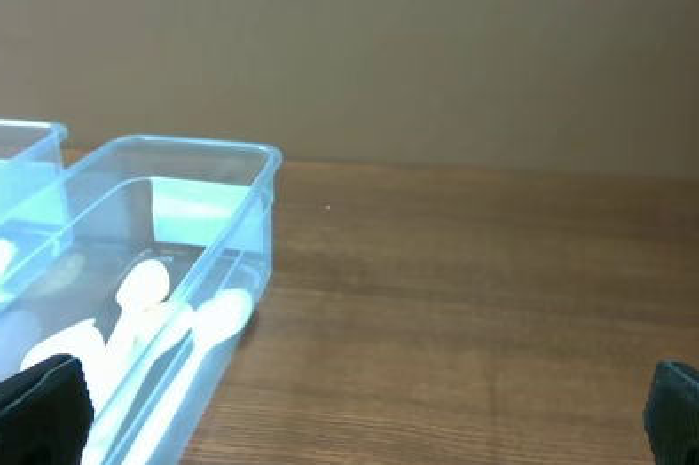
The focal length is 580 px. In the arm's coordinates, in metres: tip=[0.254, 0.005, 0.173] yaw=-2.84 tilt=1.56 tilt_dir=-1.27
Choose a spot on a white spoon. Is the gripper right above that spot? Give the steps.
White spoon: pixel (224, 311)
Spot straight below the gripper: below the picture
Gap right in the picture ≈ -0.091 m
Gap up in the picture ≈ 0.235 m
Picture right, in the arm's axes = (cos(yaw), sin(yaw)) = (cos(-2.84), sin(-2.84)) = (-0.955, -0.297)
Picture up, in the arm's axes = (-sin(yaw), cos(yaw)) = (0.297, -0.955)
Move = gap right * picture right + gap up * picture up = -0.091 * (-0.955, -0.297) + 0.235 * (0.297, -0.955) = (0.157, -0.197) m
Goal = tip + move = (0.254, 0.005) + (0.157, -0.197) = (0.411, -0.192) m
Distance to move = sqrt(0.157^2 + (-0.197)^2) = 0.252 m
Lined up (within 0.02 m)? 0.252 >= 0.02, so no
